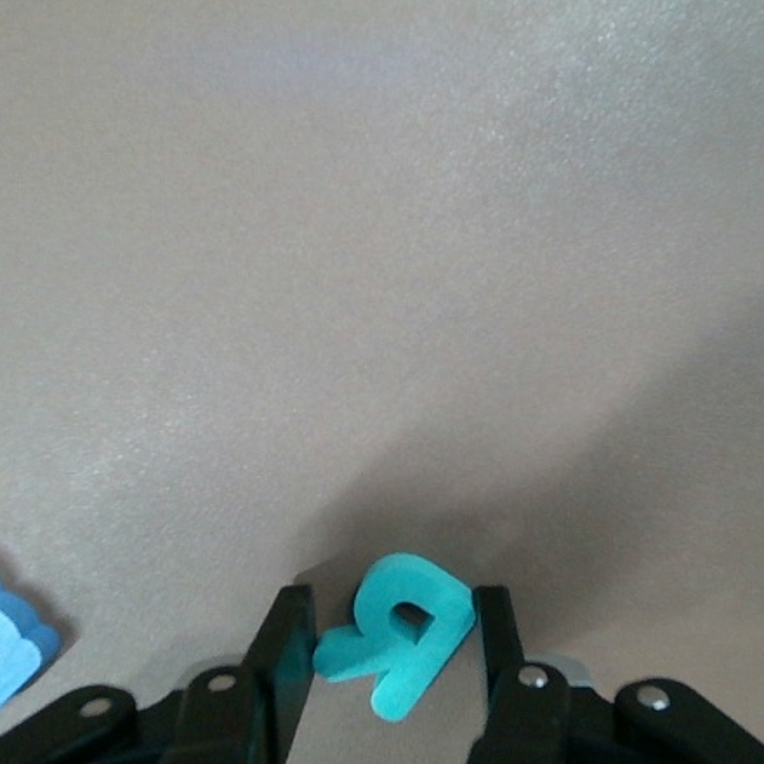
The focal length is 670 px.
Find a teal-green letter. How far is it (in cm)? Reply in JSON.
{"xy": [396, 632], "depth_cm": 14.5}
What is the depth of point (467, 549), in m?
0.155
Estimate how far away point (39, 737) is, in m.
0.100
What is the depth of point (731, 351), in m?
0.147
